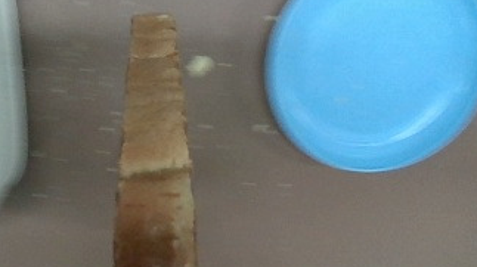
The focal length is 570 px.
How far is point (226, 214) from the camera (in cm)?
55.0
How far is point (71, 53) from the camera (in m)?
0.490
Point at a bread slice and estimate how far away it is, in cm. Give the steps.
Location: (155, 251)
Opposite edges: (117, 192), (191, 192)
Span in the image = 191 - 117 = 74 px
True span ≈ 1.6 cm
Depth = focal length · true span / span in the image = 570 · 1.6 / 74 = 12.3 cm
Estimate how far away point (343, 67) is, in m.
0.506
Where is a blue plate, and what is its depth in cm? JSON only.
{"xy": [383, 44], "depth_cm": 50.3}
